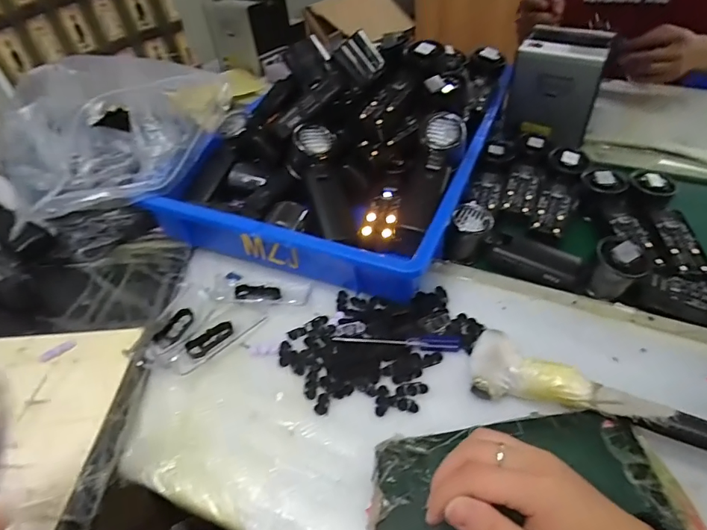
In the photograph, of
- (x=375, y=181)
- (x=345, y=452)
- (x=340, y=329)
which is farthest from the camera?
(x=375, y=181)

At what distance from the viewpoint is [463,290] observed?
1.598 ft

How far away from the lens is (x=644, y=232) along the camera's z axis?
0.502m

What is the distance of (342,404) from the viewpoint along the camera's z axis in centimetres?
40.1

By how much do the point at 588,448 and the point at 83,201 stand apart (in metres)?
0.560

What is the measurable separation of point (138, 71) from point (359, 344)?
1.409 feet

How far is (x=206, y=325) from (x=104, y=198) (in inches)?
7.43

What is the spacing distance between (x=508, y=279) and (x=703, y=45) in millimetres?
641

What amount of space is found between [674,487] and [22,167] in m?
0.711

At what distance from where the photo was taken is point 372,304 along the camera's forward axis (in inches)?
19.13

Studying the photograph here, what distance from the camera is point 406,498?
0.319 m

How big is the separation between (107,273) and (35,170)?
137 mm

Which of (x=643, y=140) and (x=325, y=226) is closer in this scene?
(x=325, y=226)

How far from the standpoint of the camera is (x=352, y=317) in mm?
474

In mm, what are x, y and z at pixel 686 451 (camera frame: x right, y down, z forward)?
(261, 146, 325)

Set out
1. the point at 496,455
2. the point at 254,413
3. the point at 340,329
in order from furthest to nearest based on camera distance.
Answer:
the point at 340,329, the point at 254,413, the point at 496,455

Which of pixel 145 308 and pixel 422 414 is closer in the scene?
pixel 422 414

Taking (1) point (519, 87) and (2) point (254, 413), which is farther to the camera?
(1) point (519, 87)

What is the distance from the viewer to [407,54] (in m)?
0.592

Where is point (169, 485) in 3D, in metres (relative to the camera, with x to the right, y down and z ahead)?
(-0.146, 0.177, 0.369)

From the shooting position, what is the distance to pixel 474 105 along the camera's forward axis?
0.624m

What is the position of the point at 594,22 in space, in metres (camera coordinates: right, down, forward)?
(0.444, -0.447, 0.778)

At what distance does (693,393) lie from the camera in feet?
1.243
